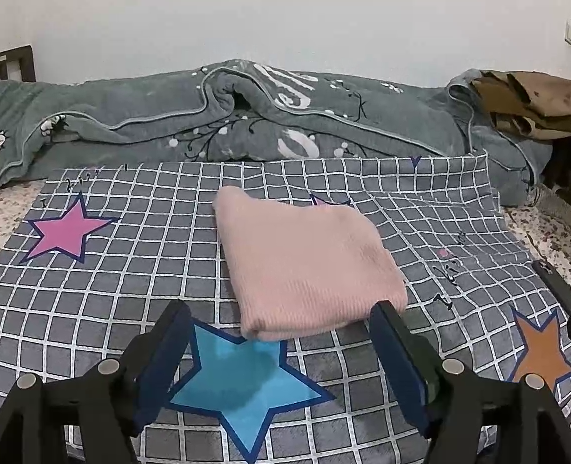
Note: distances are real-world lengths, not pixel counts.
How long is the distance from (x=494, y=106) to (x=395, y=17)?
18.81 inches

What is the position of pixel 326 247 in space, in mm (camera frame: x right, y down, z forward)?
(51, 20, 382)

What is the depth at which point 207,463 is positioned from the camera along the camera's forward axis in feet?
0.737

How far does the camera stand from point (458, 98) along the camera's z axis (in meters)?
0.671

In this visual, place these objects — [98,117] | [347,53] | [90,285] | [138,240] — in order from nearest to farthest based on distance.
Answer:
1. [90,285]
2. [138,240]
3. [98,117]
4. [347,53]

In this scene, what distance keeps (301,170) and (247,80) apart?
229 mm

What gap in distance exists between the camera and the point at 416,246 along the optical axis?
47.2 centimetres

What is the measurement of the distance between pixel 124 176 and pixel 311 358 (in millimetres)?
476

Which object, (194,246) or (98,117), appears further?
(98,117)

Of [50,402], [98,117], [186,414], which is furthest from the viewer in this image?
[98,117]

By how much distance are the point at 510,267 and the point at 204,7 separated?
107.1 centimetres

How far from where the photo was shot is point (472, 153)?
0.656 m

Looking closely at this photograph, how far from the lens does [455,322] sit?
341 mm

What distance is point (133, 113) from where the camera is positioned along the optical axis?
23.04 inches

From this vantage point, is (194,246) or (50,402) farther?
(194,246)

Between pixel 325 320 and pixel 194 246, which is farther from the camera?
pixel 194 246

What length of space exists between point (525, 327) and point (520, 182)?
487 millimetres

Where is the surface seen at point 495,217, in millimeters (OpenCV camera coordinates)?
(482, -32, 586)

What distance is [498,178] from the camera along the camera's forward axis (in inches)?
24.88

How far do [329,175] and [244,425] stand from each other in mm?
496

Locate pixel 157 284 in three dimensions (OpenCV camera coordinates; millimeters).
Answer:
(-162, 67, 360)

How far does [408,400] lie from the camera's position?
7.7 cm

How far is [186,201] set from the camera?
532 mm
